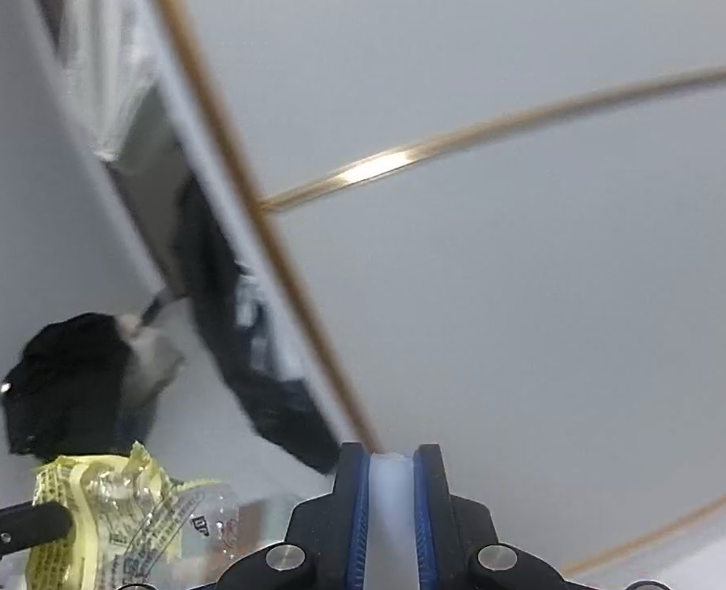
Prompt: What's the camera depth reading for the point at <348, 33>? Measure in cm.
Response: Around 29.7 cm.

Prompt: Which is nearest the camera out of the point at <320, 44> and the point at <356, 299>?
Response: The point at <320, 44>.

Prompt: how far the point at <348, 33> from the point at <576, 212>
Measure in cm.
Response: Around 21.1 cm.

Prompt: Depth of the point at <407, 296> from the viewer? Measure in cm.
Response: Around 37.8 cm.

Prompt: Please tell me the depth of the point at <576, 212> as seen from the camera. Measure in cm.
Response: Around 35.3 cm.

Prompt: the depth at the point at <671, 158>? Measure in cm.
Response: Around 33.4 cm.

